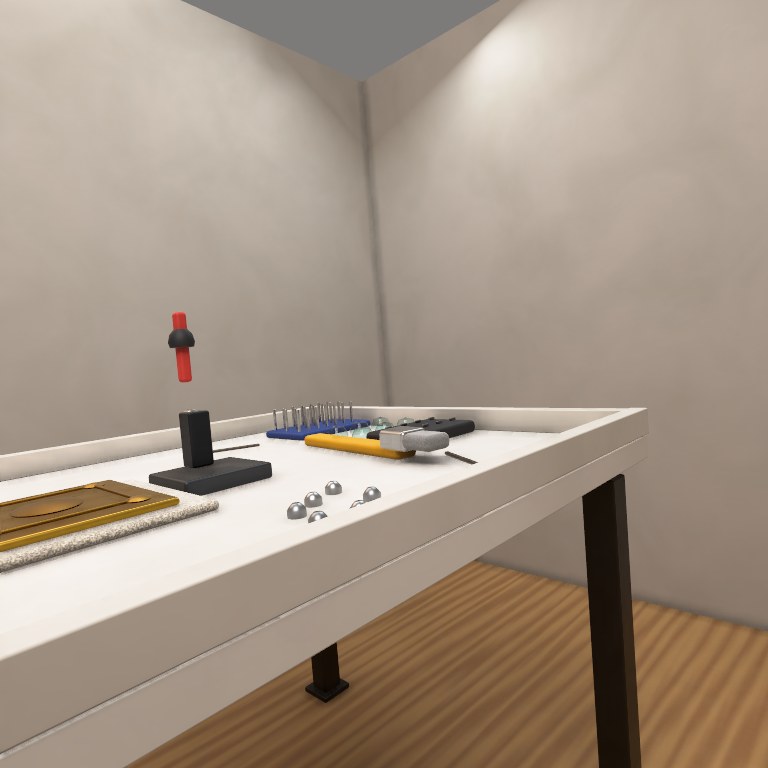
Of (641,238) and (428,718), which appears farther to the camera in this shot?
(641,238)

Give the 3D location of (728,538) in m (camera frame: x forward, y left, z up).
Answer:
(1.644, -1.062, -0.476)

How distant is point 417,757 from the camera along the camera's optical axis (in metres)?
1.209

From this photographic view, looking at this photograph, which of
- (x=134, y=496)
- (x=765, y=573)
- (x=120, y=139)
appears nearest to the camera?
(x=134, y=496)

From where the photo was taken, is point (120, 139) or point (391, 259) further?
point (391, 259)

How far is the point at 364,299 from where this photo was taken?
247.5 centimetres

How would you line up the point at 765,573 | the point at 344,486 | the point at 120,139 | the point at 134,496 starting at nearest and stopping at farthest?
the point at 134,496 < the point at 344,486 < the point at 765,573 < the point at 120,139

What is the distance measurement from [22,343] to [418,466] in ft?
4.209

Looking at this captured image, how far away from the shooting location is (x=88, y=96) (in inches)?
64.17

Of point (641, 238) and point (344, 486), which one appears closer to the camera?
point (344, 486)

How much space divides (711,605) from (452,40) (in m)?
2.266

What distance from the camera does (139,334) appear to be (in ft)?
5.658

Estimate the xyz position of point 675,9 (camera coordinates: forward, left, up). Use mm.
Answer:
(1611, -880, 1131)

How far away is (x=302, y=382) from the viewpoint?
2.201 m

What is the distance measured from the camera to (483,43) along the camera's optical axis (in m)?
2.055

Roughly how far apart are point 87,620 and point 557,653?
62.95 inches

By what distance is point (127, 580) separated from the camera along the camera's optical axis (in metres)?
0.449

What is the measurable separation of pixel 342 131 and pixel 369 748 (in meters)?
2.302

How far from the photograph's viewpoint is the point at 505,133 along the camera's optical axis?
2.027m

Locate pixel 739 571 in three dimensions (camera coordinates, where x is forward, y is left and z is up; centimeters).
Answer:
(163.2, -108.8, -57.4)

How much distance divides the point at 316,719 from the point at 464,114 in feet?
7.042

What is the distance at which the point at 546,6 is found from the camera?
73.86 inches

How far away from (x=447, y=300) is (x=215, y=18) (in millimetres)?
1362
